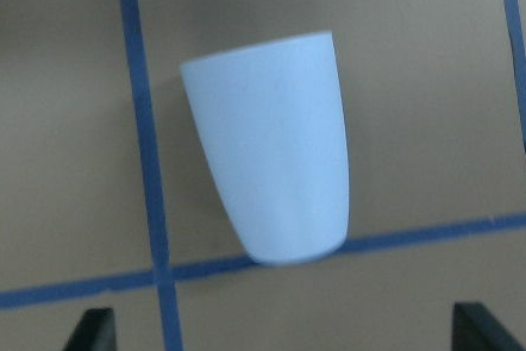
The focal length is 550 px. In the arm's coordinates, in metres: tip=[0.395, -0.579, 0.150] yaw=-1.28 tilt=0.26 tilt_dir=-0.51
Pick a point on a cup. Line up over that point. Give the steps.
Cup: at (264, 100)
Going straight down, the gripper lands at: (212, 246)
Offset right in the image ≈ 0.016 m
Offset up in the image ≈ 0.074 m
Image right, in the arm's axes = (cos(yaw), sin(yaw)) = (cos(-1.28), sin(-1.28)) = (0.287, -0.958)
Image up, in the arm's axes = (-sin(yaw), cos(yaw)) = (0.958, 0.287)
Move = offset right · image right + offset up · image up = 0.016 · (0.287, -0.958) + 0.074 · (0.958, 0.287) = (0.075, 0.006) m
Target = tip + move = (0.395, -0.579) + (0.075, 0.006) = (0.470, -0.573) m
Distance to move = √(0.075² + 0.006²) = 0.075 m
Lined up before moving (within 0.02 m)? 0.075 ≥ 0.02, so no
